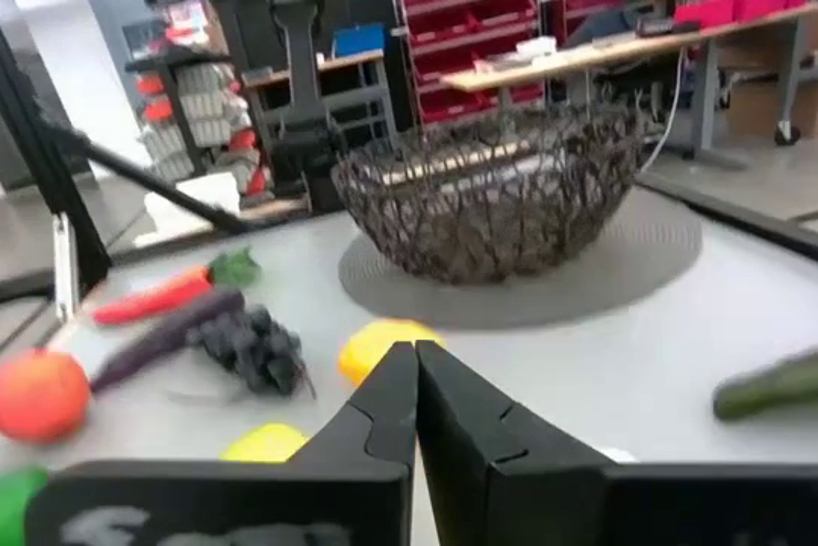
Q1. From the camera's view, does the cucumber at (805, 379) add to the count of things on the gripper's right side?
a. no
b. yes
A1. b

Q2. Which side of the frame should the arm head for if it wants to touch the cucumber: left or right?
a. left
b. right
A2. b

